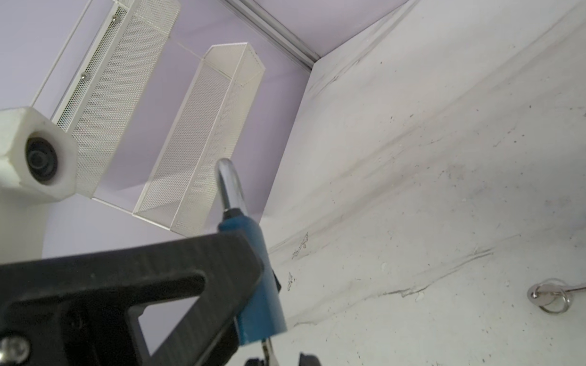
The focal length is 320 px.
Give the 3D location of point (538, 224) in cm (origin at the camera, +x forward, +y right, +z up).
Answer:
(26.0, 19.3, -3.1)

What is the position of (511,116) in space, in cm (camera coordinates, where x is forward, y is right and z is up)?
(31.6, 20.8, 5.9)

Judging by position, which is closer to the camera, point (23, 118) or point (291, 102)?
point (23, 118)

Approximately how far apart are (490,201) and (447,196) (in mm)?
43

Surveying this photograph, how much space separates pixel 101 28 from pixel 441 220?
603mm

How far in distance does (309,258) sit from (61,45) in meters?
0.527

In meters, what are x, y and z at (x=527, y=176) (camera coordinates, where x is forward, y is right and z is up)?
(0.281, 0.199, 0.004)

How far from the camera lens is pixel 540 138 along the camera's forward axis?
286mm

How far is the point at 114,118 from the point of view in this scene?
467mm

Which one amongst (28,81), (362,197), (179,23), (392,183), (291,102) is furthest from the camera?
(291,102)

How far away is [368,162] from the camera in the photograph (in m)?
0.458

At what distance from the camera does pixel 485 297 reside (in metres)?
0.267

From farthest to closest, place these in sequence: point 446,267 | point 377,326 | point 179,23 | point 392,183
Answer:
point 179,23 → point 392,183 → point 377,326 → point 446,267

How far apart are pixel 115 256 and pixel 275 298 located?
0.155ft

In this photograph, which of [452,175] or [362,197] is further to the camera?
[362,197]

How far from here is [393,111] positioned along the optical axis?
45.8cm

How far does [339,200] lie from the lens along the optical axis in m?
0.475

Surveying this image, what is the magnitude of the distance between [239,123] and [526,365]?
0.473 meters

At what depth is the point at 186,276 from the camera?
86 mm

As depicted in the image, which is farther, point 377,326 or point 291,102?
point 291,102

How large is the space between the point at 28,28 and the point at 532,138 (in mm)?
701

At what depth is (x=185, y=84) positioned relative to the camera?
24.76 inches

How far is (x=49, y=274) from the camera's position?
0.081 metres
